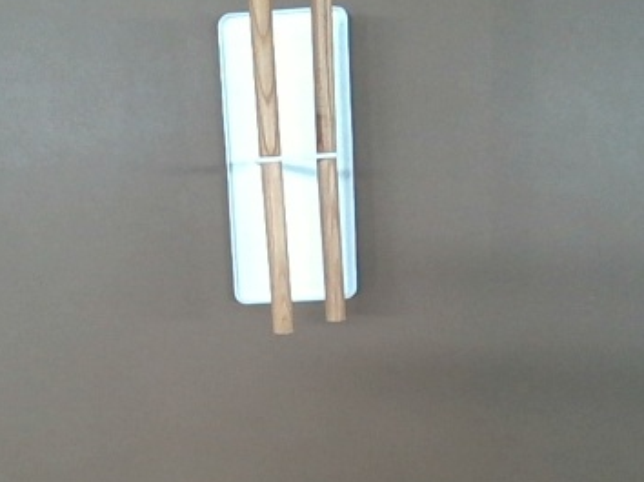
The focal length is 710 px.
What's the depth of the surface at (526, 259) in this frame? Use inches.
=> 24.7
Measure how far the surface at (526, 259) and the surface at (375, 224) are from each other. Use inches.
=> 5.3
Estimate how far from the lens the surface at (353, 319) is. Use inches.
=> 24.6
